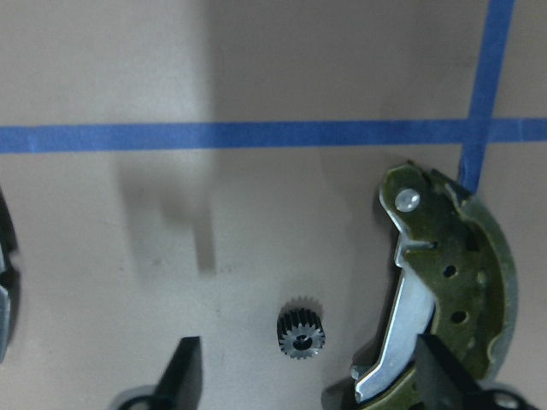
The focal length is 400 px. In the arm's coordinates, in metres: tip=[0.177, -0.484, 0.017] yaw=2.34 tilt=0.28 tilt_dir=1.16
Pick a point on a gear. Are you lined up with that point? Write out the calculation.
Gear: pixel (301, 335)
Going straight down, the gripper lands at: (298, 315)
Error right in the picture: about 0.002 m
Error up in the picture: about -0.010 m
Picture right, in the arm's axes = (cos(yaw), sin(yaw)) = (cos(2.34), sin(2.34)) = (-0.696, 0.718)
Picture up, in the arm's axes = (-sin(yaw), cos(yaw)) = (-0.718, -0.696)
Move = error right * picture right + error up * picture up = 0.002 * (-0.696, 0.718) + (-0.010) * (-0.718, -0.696) = (0.006, 0.008) m
Goal = tip + move = (0.177, -0.484) + (0.006, 0.008) = (0.183, -0.476) m
Distance to move = sqrt(0.006^2 + 0.008^2) = 0.010 m
Lined up (within 0.02 m)? 0.010 < 0.02, so yes
